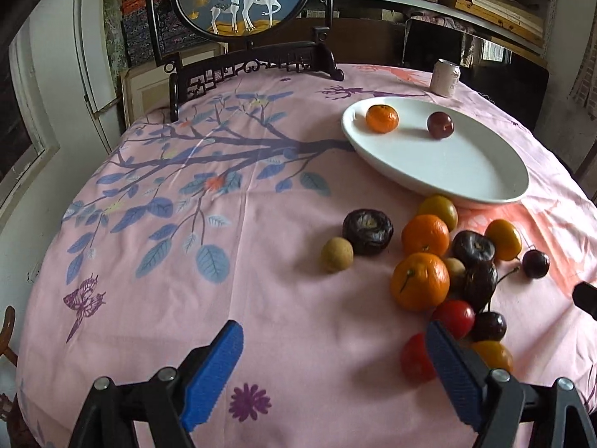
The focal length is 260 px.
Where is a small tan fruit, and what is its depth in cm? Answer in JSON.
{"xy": [338, 252], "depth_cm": 18.4}
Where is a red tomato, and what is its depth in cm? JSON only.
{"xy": [454, 314], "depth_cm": 15.1}
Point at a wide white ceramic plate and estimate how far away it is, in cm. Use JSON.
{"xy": [473, 167], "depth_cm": 29.0}
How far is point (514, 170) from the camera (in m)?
0.269
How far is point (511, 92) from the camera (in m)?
1.199
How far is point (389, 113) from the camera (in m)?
0.297
